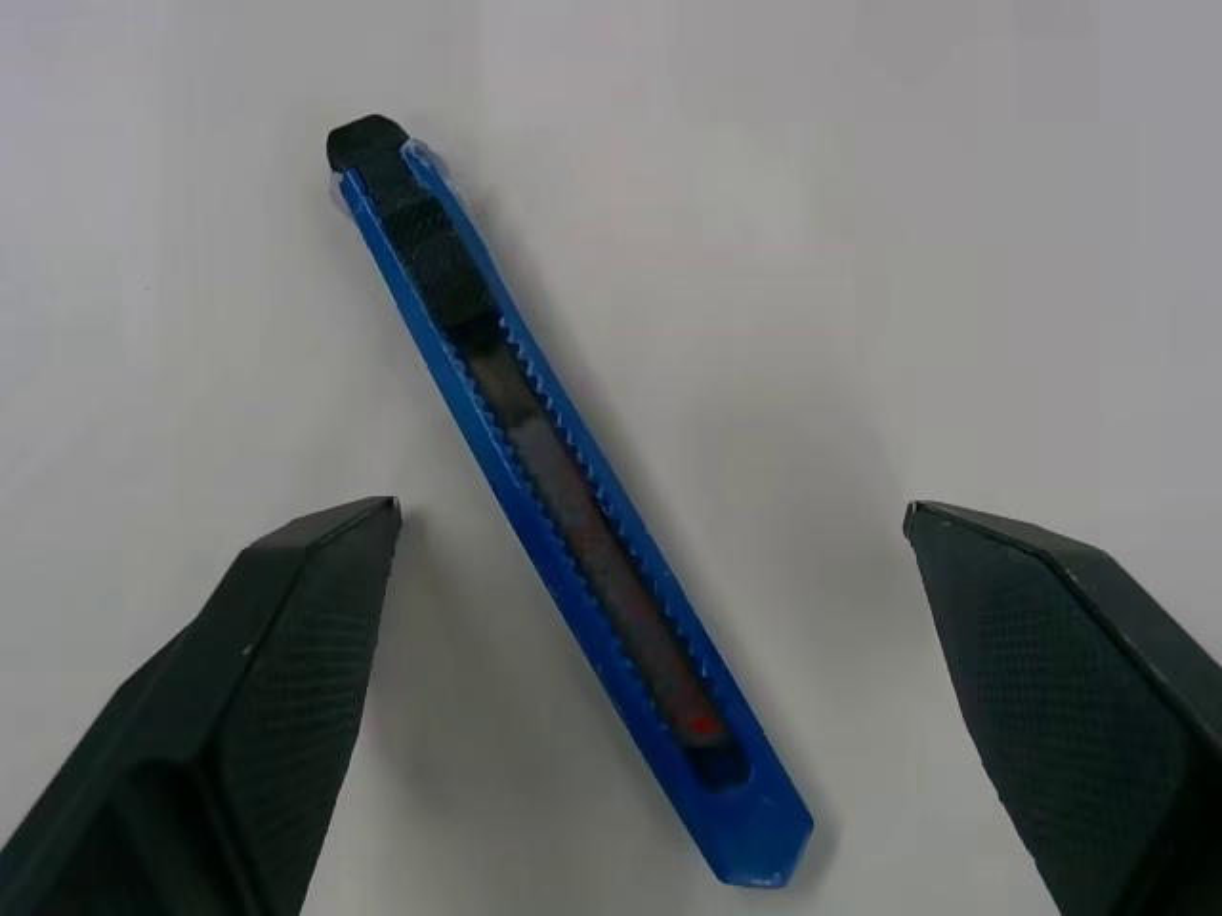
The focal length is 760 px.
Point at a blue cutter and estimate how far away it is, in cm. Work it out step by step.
Pixel: (638, 630)
Edges: (515, 532), (613, 476)
Size in pixels = sqrt((613 - 515)**2 + (532 - 476)**2) = 113 px
True size ~ 1.5 cm
Distance from the camera = focal length * true size / size in pixels = 760 * 1.5 / 113 = 10.1 cm
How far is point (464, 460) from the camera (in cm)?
11.1
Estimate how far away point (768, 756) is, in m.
0.099
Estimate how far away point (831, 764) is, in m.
0.104
